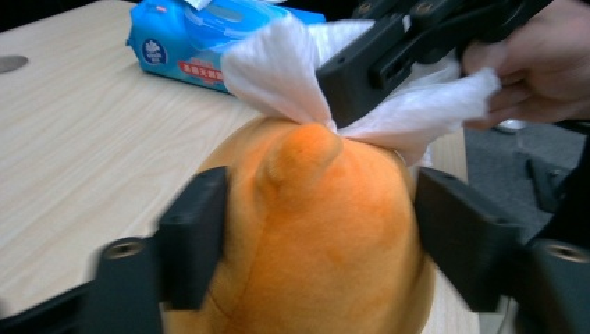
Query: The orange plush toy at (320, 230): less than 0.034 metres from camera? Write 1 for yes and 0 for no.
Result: 0
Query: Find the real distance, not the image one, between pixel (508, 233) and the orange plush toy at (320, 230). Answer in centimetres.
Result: 4.2 centimetres
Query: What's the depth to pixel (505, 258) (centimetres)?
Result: 6.7 centimetres
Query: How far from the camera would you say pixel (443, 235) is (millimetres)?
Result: 82 millimetres
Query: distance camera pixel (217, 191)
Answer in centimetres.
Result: 8.4 centimetres
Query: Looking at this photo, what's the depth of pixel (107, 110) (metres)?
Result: 0.297 metres
